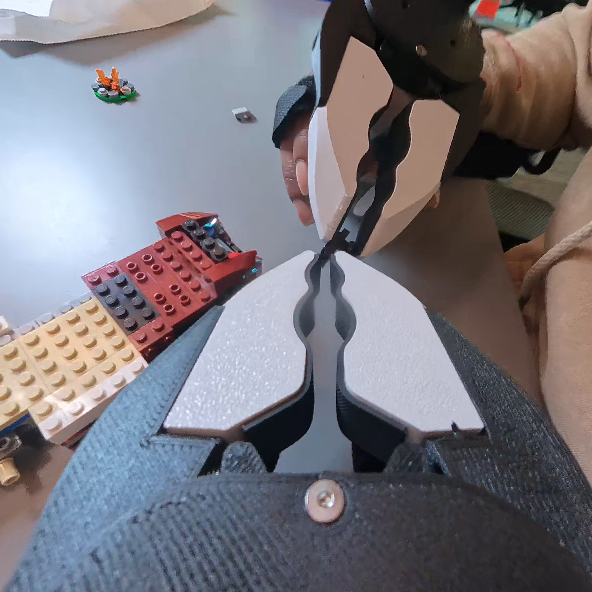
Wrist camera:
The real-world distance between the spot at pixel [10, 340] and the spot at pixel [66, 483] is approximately 126 mm.
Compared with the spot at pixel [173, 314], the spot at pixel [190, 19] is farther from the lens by 248 mm.
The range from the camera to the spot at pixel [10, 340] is 155 mm.
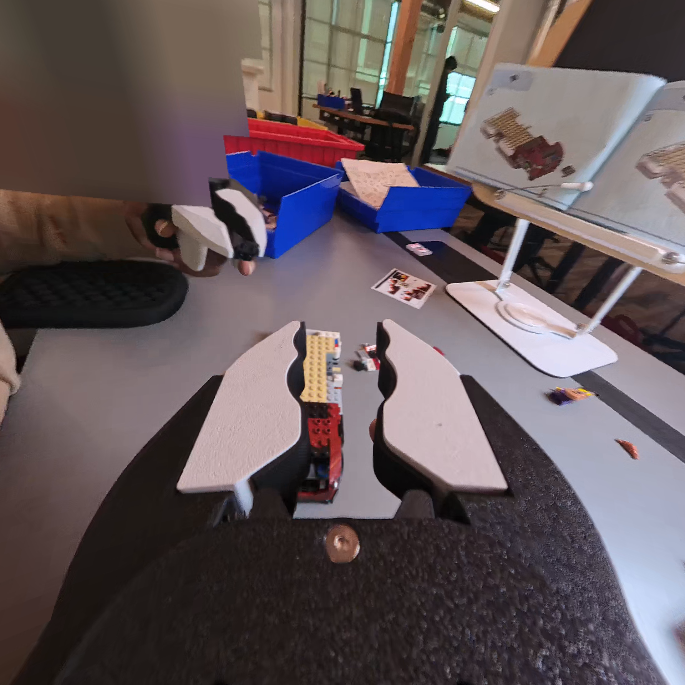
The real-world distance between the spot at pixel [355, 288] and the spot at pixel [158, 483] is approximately 411 mm.
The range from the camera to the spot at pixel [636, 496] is 255 mm.
